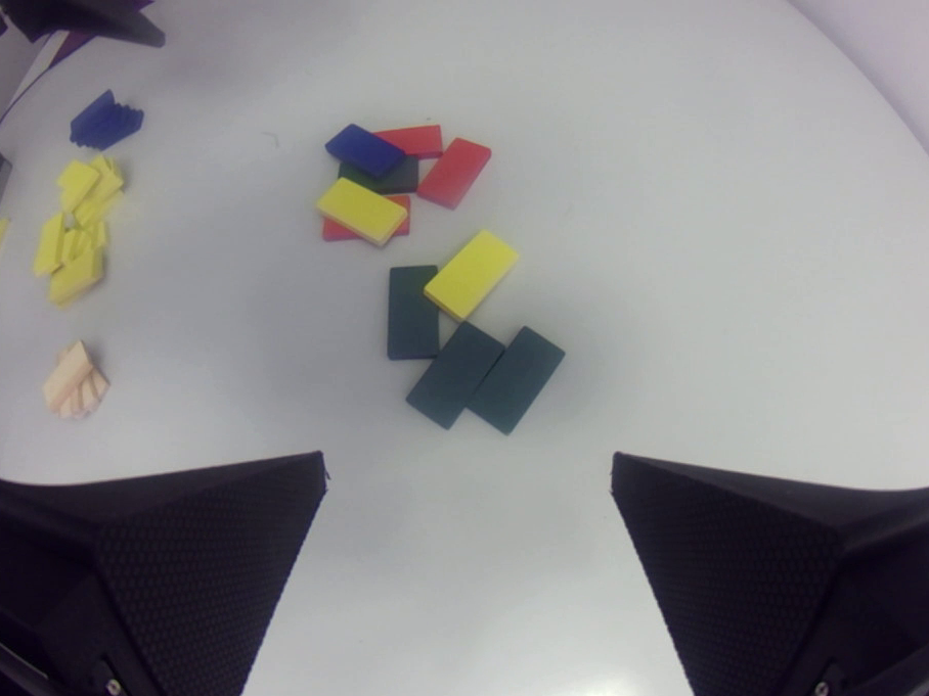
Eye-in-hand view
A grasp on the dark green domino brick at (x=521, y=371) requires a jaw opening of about 0.021 meters.
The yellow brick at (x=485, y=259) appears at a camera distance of 0.205 meters.
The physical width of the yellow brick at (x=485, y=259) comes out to 0.022 meters.
